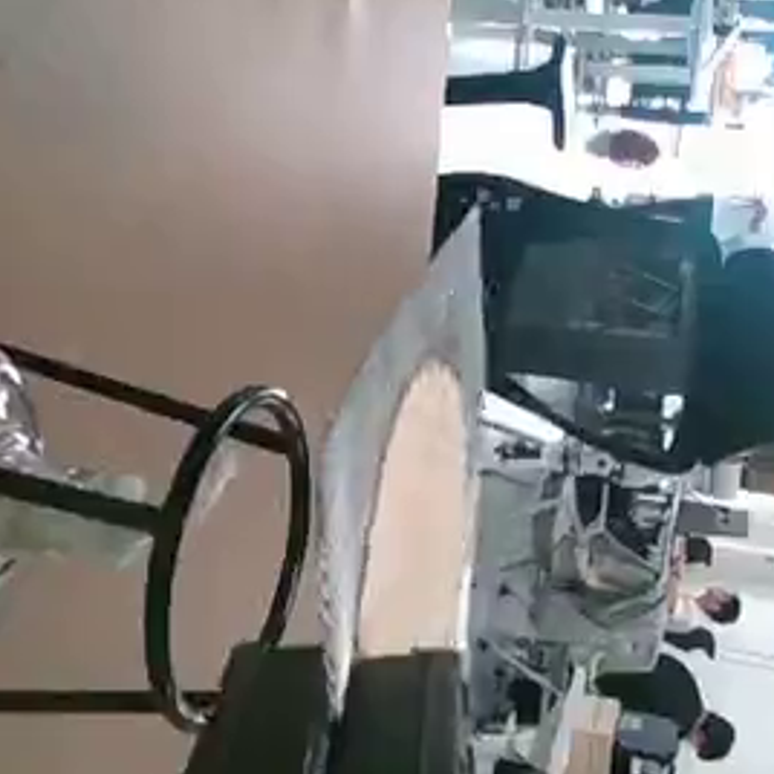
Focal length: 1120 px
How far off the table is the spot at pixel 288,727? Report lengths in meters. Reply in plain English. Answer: Its height is 0.187 m.
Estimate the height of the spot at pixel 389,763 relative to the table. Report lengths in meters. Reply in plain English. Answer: It's 0.199 m up.
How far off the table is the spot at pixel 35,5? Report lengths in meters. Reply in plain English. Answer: Its height is 0.000 m.
